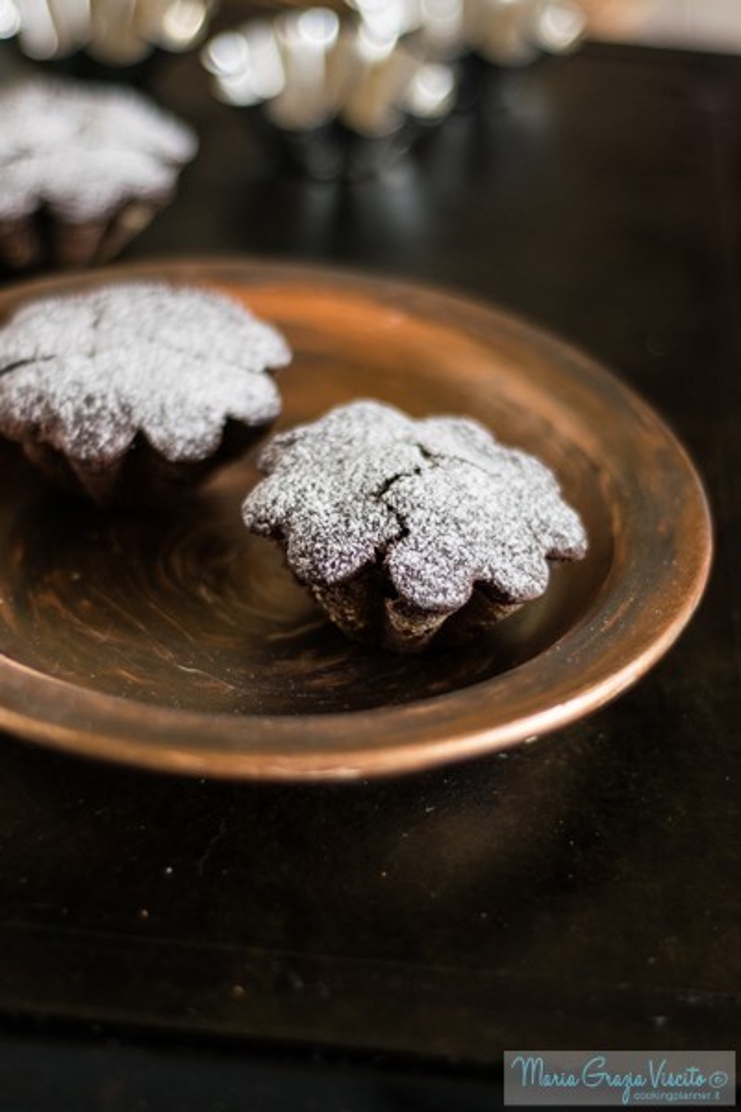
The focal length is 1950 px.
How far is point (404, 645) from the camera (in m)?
0.43
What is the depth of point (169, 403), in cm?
45.3
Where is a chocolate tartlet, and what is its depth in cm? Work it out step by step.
Position in the image: (410, 519)
Endpoints: (251, 493), (584, 553)
Span in pixels = √((584 - 251)² + (553 - 493)²) = 338 px
Real span ≈ 7.4 cm
Distance from the camera = focal length × real span / span in pixels = 1950 × 7.4 / 338 = 42.7 cm
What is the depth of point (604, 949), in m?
0.40
